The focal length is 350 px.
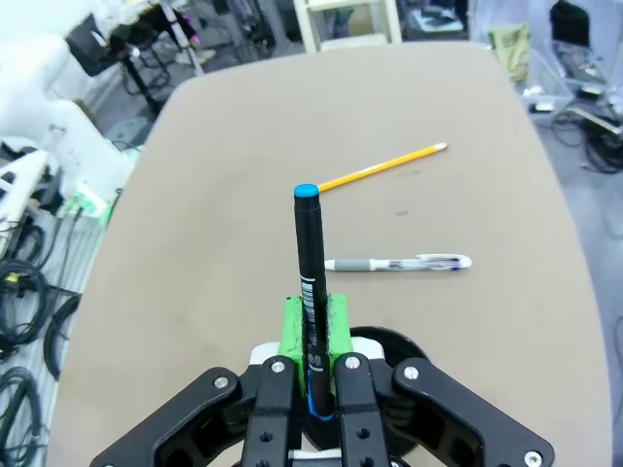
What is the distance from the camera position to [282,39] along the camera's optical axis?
6.936 feet

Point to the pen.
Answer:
(310,282)

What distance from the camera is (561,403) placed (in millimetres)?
219

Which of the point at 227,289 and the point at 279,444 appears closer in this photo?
the point at 279,444

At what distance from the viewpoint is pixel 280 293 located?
33.9 centimetres

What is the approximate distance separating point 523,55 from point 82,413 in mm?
2316

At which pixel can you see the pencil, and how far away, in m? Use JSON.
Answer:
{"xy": [381, 167], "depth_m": 0.391}

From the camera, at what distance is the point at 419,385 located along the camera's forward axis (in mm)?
89

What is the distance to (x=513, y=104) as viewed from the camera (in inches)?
16.04

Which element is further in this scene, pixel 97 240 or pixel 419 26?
pixel 419 26

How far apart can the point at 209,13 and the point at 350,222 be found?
2.610 metres

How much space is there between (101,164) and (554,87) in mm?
2112

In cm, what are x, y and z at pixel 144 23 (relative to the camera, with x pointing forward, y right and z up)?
(185.0, -111.3, 143.8)

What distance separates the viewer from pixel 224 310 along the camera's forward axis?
34.3 cm

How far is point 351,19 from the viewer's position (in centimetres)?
197.4

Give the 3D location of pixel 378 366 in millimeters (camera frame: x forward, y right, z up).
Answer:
(104, 21, -39)

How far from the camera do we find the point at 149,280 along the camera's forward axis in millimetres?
385

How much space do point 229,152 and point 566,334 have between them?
18.05 inches

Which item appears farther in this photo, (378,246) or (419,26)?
(419,26)
